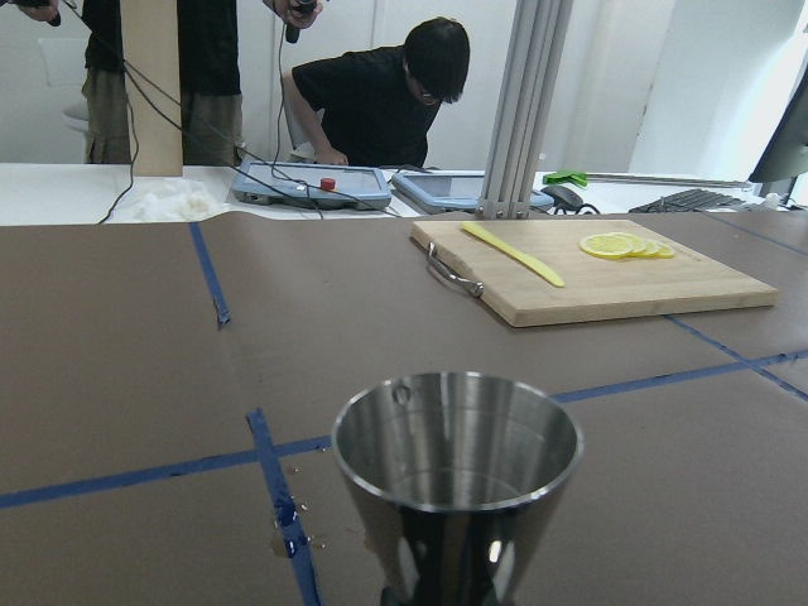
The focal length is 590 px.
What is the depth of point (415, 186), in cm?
120.4
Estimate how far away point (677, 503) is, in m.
0.328
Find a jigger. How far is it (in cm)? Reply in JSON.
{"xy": [456, 461], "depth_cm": 21.7}
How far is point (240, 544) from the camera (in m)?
0.271
